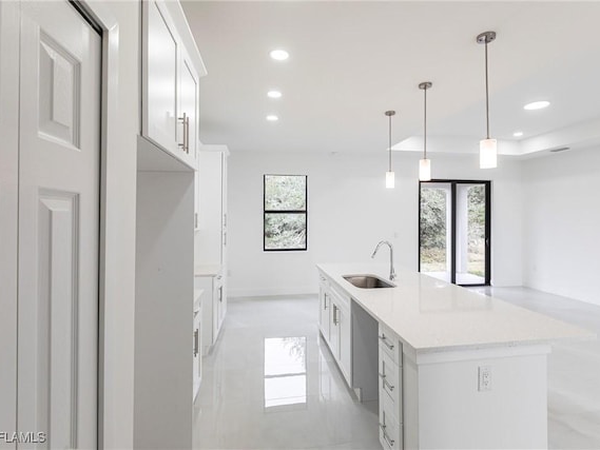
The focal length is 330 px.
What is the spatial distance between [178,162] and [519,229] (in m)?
7.18

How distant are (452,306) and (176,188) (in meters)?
1.81

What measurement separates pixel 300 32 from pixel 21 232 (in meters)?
2.02

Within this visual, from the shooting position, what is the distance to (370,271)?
3478mm

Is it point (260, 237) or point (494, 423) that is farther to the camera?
point (260, 237)

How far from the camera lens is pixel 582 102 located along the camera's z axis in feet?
12.5

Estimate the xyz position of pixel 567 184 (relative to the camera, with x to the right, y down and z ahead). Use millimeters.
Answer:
(4691, -702, 5665)

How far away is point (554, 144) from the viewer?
5230 mm

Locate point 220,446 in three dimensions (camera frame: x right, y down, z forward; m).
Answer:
(-0.48, 1.36, 2.06)

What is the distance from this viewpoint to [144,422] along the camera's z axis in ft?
5.94

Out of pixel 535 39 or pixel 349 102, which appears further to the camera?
pixel 349 102

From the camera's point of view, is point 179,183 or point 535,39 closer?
point 179,183

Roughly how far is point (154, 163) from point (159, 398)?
1.25 m

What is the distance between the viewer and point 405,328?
167 cm

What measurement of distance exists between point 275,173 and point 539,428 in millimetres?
5164

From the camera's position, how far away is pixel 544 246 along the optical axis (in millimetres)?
6128

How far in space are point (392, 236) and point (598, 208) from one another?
3.24 meters

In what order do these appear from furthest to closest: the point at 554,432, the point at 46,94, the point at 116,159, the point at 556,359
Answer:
the point at 556,359
the point at 554,432
the point at 116,159
the point at 46,94

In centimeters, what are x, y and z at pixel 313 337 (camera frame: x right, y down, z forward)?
(16, 133, 390)

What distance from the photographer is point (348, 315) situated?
2.54m

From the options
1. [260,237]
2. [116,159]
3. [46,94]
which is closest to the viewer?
[46,94]

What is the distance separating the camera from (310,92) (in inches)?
123

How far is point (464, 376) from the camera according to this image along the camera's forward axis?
153 centimetres
